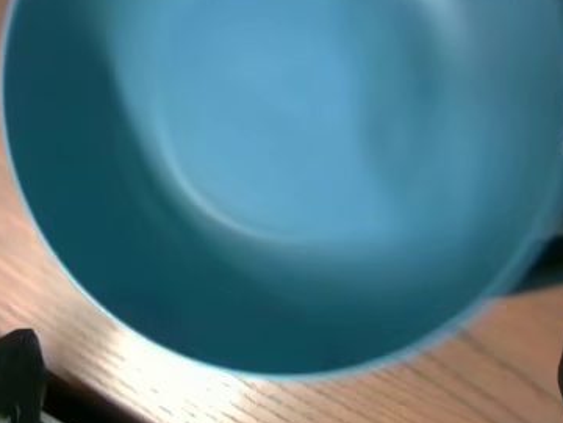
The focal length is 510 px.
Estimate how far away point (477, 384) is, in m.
0.250
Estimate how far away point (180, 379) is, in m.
0.266
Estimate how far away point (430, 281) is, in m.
0.201
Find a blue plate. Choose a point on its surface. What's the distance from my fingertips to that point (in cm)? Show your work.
Where the fingertips would meet: pixel (300, 370), depth ≈ 9.5 cm
Blue plate: pixel (291, 77), depth ≈ 22.5 cm
Forward = object depth - fingertip depth = 22.5 - 9.5 = 13.0 cm
Right of the fingertips ≈ -0.4 cm
Down from the fingertips ≈ -8.2 cm
Straight-line distance = √(forward² + right² + down²) = √(13.0² + (-0.4)² + (-8.2)²) = 15.4 cm
